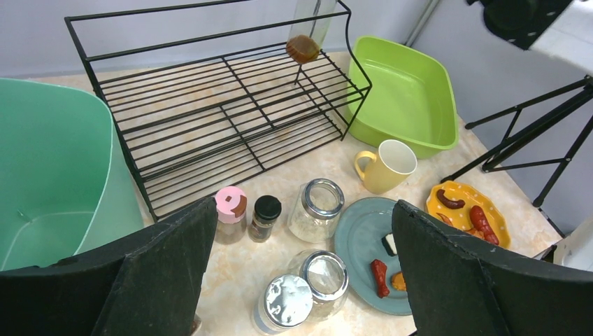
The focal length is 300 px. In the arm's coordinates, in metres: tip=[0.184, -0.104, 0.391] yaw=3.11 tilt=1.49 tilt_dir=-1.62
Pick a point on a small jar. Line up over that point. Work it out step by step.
Small jar: at (314, 218)
Where the gripper would land: (243, 323)
Offset right in the picture ≈ 0.090 m
Offset up in the picture ≈ 0.140 m
Picture right, in the arm's axes = (cos(yaw), sin(yaw)) = (cos(3.11), sin(3.11)) = (-1.000, 0.032)
Picture up, in the arm's axes = (-sin(yaw), cos(yaw)) = (-0.032, -1.000)
Move = offset right × picture right + offset up × picture up = 0.090 × (-1.000, 0.032) + 0.140 × (-0.032, -1.000) = (-0.094, -0.137) m
Target = tip + move = (0.184, -0.104) + (-0.094, -0.137) = (0.090, -0.241) m
Distance to move = √((-0.094)² + (-0.137)²) = 0.166 m
Lined up to begin with (within 0.02 m)? 0.166 ≥ 0.02, so no
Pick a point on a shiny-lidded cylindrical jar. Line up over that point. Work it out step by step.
Shiny-lidded cylindrical jar: at (315, 264)
Where the gripper would land: (243, 323)
Offset right in the picture ≈ 0.086 m
Offset up in the picture ≈ 0.064 m
Picture right, in the arm's axes = (cos(yaw), sin(yaw)) = (cos(3.11), sin(3.11)) = (-1.000, 0.032)
Picture up, in the arm's axes = (-sin(yaw), cos(yaw)) = (-0.032, -1.000)
Move = offset right × picture right + offset up × picture up = 0.086 × (-1.000, 0.032) + 0.064 × (-0.032, -1.000) = (-0.088, -0.061) m
Target = tip + move = (0.184, -0.104) + (-0.088, -0.061) = (0.096, -0.165) m
Distance to move = √((-0.088)² + (-0.061)²) = 0.107 m
Lined up to begin with (within 0.02 m)? 0.107 ≥ 0.02, so no
